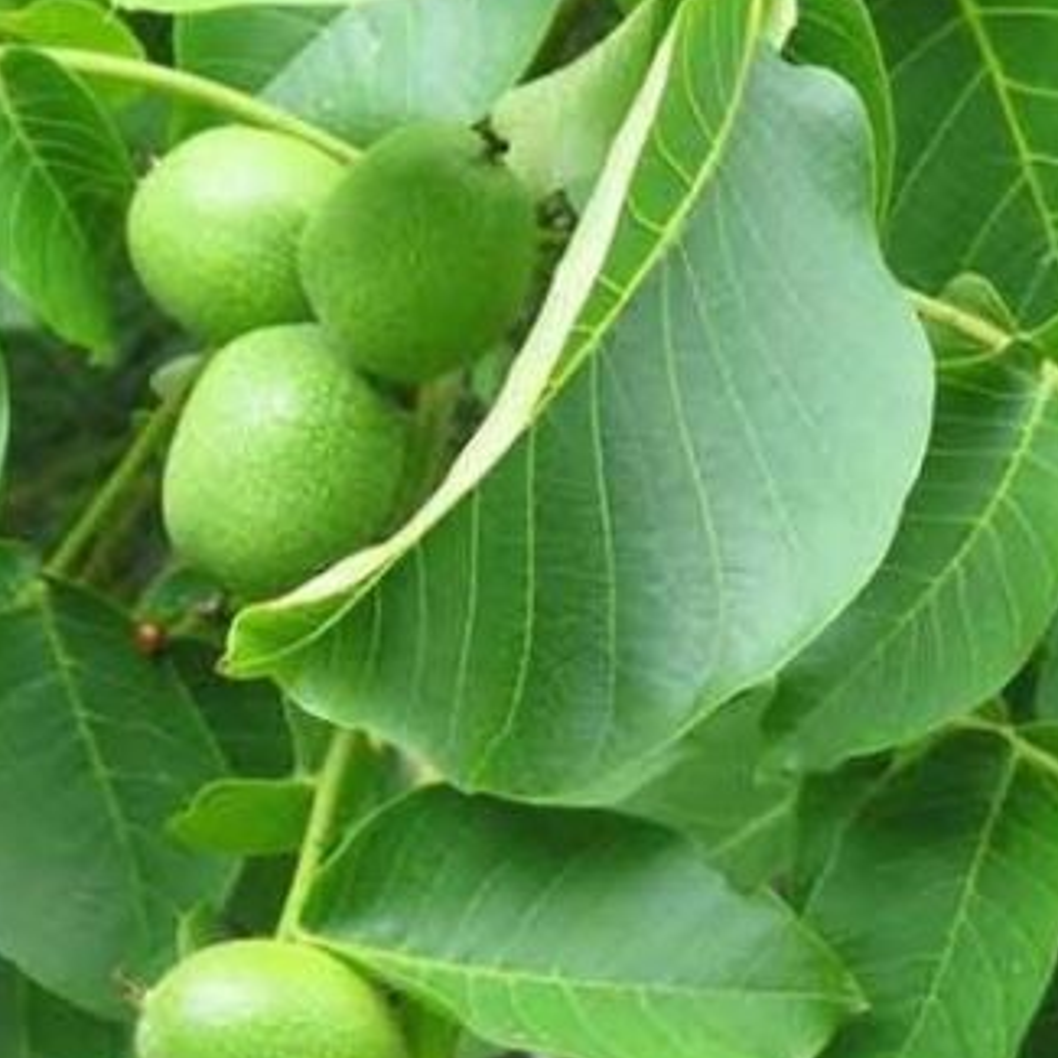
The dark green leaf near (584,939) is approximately 0.04 m in width.
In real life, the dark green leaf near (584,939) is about 0.09 m long.
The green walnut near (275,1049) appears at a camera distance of 0.75 m.
